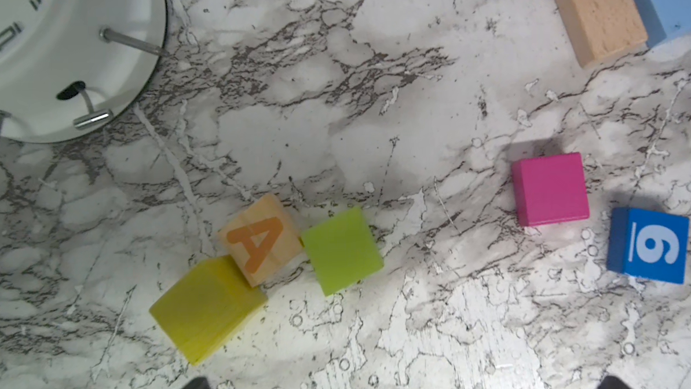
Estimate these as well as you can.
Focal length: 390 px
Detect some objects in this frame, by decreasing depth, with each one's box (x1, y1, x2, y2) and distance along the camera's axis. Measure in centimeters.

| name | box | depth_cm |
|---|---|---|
| magenta cube | [512, 152, 590, 227] | 18.3 |
| blue number block | [608, 208, 690, 284] | 18.2 |
| natural wood block | [218, 194, 303, 287] | 18.1 |
| lime green cube | [301, 208, 384, 296] | 18.0 |
| yellow block | [149, 256, 267, 364] | 16.4 |

